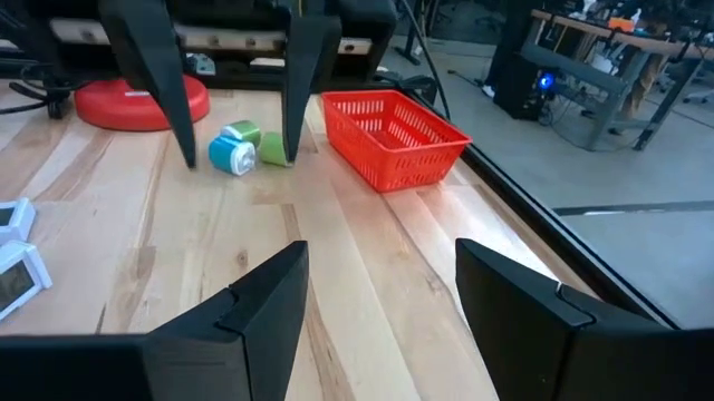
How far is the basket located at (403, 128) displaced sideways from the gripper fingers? right: 2.0 in
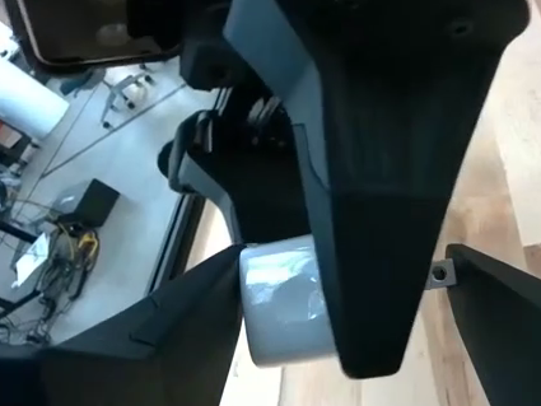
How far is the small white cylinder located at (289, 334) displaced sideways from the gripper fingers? left: 0.6 in
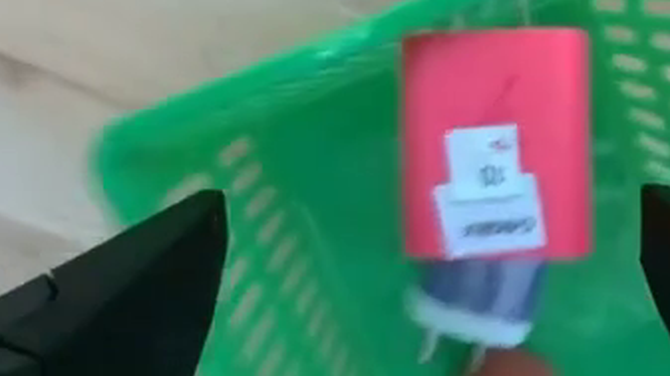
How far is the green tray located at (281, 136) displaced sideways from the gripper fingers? left: 1.5 in
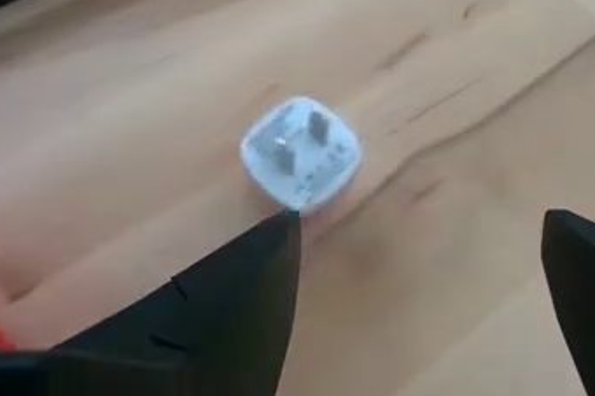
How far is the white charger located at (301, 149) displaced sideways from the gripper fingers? left: 1.2 in
